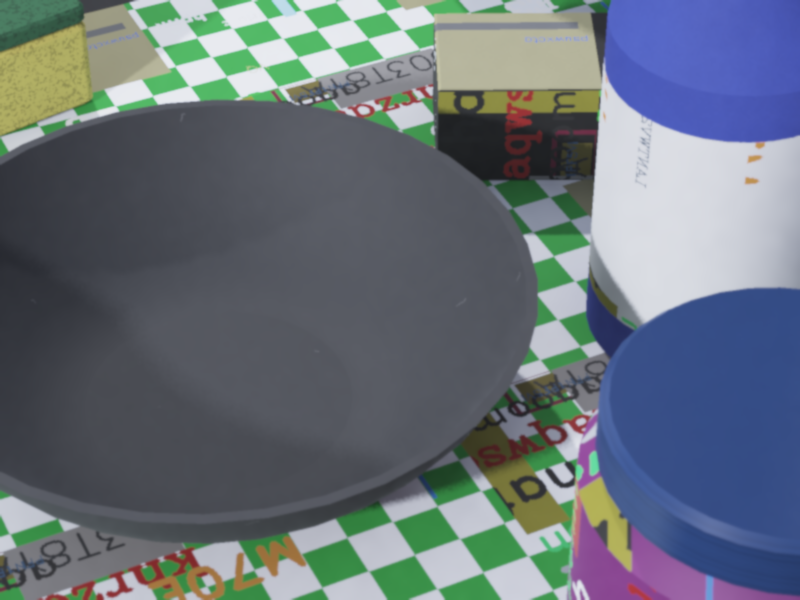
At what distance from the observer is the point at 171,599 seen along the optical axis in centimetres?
52.8

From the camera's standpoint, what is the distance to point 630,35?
537 millimetres

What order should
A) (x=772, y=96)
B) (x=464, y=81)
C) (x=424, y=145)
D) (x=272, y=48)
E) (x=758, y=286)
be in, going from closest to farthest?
(x=772, y=96), (x=758, y=286), (x=424, y=145), (x=464, y=81), (x=272, y=48)

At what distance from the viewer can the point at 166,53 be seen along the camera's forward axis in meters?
0.709

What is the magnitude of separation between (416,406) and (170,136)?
0.112m

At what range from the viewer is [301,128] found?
613 millimetres

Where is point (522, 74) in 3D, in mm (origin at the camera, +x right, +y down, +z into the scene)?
(36, -66, 641)

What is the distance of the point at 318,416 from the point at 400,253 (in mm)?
56

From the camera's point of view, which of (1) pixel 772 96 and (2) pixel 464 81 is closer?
(1) pixel 772 96

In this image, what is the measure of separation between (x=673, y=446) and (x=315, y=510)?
107mm

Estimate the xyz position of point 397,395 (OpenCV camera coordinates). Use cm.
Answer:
(-0.1, 2.5, 57.5)

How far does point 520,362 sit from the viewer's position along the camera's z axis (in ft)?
1.742

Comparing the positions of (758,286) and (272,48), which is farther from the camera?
(272,48)

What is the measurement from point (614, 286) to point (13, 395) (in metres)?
0.161

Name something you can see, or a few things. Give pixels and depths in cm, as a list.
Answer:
- bowl (245, 317): 60.2 cm

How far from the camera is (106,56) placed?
70.8 cm

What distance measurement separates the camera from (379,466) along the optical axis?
54.9 cm

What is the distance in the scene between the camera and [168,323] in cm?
60.0
